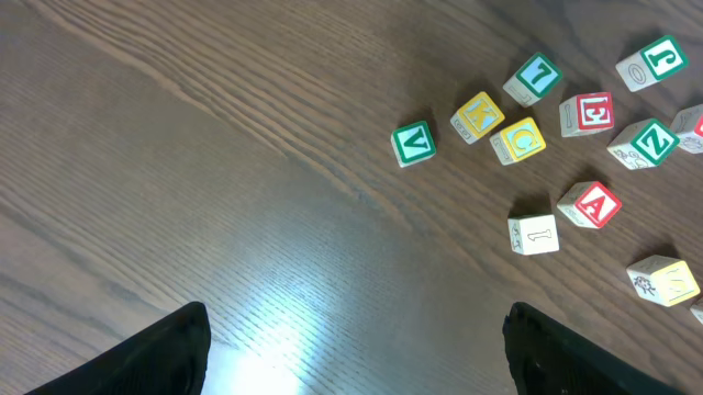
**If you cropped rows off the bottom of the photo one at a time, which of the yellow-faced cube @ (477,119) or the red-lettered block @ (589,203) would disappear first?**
the red-lettered block

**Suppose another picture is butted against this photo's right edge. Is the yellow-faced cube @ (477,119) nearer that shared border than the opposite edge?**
yes

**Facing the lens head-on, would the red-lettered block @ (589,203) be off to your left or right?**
left

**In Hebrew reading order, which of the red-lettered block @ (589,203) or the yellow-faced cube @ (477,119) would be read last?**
the yellow-faced cube

